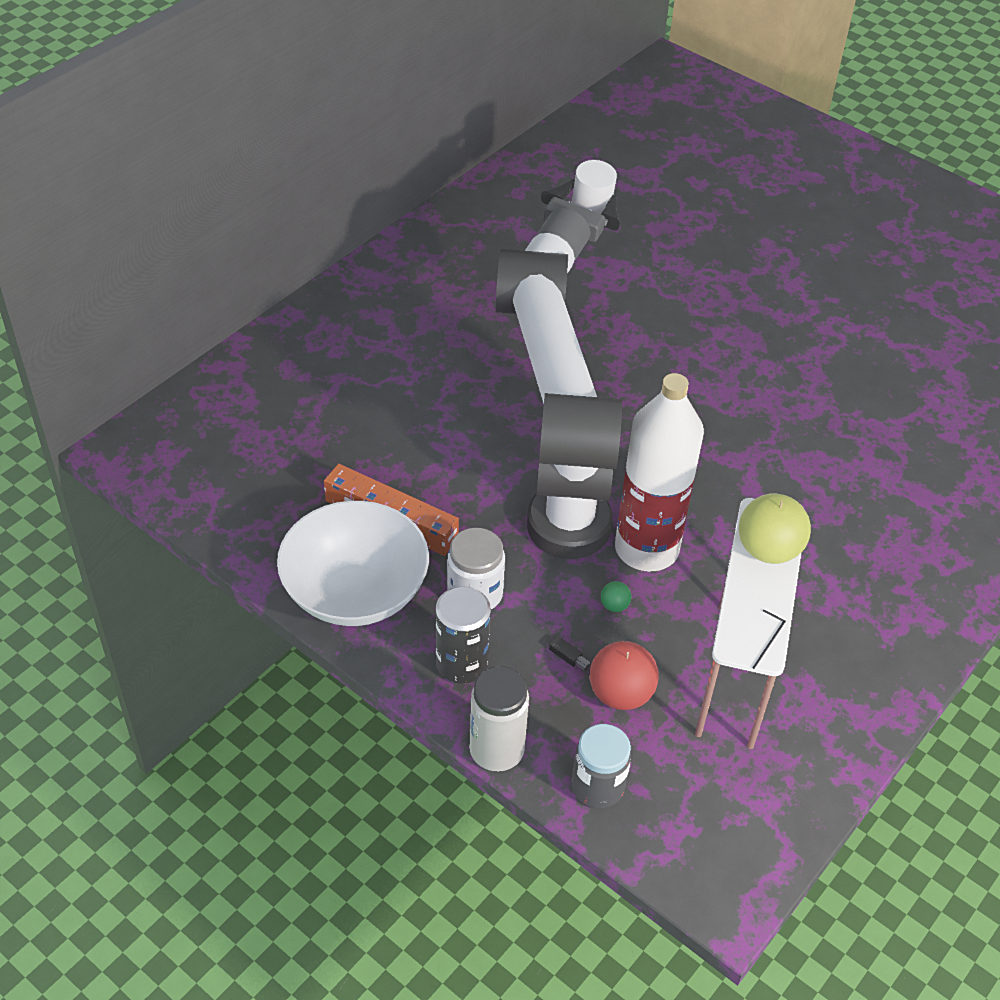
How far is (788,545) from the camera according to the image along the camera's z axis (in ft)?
5.427

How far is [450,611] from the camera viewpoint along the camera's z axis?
1735 mm

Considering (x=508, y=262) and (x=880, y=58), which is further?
(x=880, y=58)

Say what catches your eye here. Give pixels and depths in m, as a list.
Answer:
- bowl (353, 562): 1.926 m
- can (462, 634): 1.727 m

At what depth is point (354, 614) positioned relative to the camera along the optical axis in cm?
187.1

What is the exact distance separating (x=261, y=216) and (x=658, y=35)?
1038mm

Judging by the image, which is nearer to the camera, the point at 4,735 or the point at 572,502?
the point at 572,502

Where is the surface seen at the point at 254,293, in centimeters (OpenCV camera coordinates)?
(-37.3, -31.3, 220.2)

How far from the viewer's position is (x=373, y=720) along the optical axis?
2787 mm

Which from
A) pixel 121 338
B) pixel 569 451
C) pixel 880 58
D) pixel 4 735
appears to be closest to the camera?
pixel 569 451

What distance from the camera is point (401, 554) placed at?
1.912 metres

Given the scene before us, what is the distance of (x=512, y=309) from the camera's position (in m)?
2.002

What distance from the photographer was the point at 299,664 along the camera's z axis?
9.399 feet

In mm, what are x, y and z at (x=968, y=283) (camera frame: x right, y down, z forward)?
(757, -350, 2345)

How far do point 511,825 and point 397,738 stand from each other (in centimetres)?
28.1

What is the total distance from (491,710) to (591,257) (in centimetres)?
97.2

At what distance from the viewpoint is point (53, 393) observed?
1.968 m

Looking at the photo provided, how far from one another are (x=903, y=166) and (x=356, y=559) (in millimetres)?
1275
